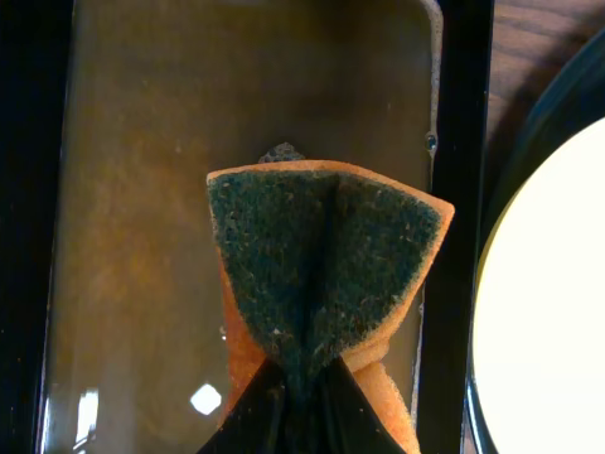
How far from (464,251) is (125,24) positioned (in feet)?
0.612

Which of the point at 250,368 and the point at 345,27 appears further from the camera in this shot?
the point at 345,27

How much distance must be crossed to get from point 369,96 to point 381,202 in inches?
4.97

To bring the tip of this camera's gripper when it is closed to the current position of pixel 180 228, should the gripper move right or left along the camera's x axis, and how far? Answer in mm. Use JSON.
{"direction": "left", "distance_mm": 56}

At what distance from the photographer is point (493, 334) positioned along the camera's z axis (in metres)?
0.194

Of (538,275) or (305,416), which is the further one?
(538,275)

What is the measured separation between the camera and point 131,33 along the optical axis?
0.191m

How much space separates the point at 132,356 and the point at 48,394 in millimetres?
43

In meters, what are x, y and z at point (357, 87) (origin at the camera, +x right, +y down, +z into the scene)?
(0.026, -0.066, 0.195)

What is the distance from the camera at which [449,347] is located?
0.590ft

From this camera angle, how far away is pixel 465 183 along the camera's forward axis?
0.174 metres

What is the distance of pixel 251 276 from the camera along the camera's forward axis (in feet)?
0.276

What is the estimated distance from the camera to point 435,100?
0.196 m

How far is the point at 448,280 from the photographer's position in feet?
0.602

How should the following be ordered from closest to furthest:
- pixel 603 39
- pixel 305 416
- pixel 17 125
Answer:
pixel 305 416
pixel 17 125
pixel 603 39

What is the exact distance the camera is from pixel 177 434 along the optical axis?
190 millimetres

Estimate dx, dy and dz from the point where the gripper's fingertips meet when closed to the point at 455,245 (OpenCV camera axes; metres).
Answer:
(0.068, -0.026, 0.084)

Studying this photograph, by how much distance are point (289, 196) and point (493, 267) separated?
14.4cm

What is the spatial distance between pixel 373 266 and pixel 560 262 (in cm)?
15.8

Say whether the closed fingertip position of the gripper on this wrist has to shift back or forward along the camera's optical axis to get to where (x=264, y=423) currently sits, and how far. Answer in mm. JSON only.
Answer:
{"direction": "back", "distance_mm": 34}

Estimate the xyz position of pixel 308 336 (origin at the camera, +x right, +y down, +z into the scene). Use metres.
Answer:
(0.001, 0.022, 0.083)

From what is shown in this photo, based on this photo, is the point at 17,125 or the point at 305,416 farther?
the point at 17,125

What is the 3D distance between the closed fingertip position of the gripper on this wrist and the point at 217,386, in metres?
0.111

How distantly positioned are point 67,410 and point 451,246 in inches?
7.55

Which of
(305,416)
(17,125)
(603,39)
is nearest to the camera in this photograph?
(305,416)

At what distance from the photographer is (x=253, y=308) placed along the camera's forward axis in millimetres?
83

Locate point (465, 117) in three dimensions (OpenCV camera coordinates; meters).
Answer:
(0.071, -0.047, 0.177)
